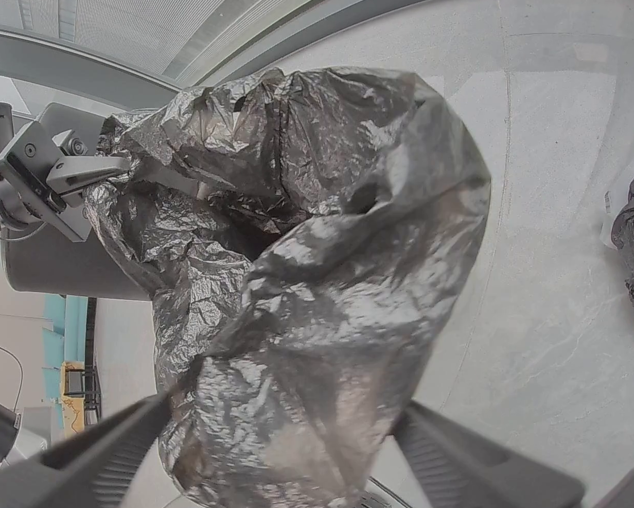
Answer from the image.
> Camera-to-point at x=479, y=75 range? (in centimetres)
30.4
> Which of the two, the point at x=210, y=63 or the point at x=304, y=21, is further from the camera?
point at x=210, y=63
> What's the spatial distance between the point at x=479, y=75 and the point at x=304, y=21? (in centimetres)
42.0
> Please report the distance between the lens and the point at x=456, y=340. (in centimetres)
29.3
